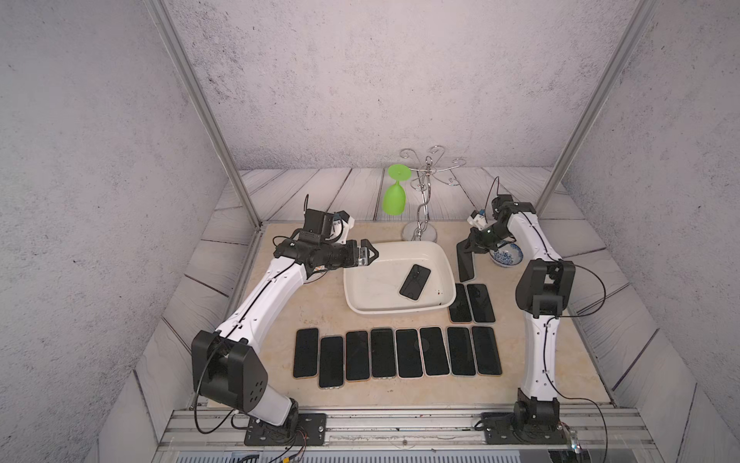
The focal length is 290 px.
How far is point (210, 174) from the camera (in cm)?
95.9
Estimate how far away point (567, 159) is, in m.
1.016
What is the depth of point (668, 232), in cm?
68.1
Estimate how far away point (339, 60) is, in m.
0.815
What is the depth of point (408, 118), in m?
0.941
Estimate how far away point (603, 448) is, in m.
0.710
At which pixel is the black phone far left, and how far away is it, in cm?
(331, 352), 87.8 cm
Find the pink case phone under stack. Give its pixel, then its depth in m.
(417, 274), 1.056 m
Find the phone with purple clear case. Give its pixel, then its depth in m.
(306, 340), 0.901 m
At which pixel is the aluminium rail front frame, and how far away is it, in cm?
(598, 435), 74.8 cm
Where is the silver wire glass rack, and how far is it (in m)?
(431, 166), 0.941 m
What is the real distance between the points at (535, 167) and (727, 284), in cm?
63.0
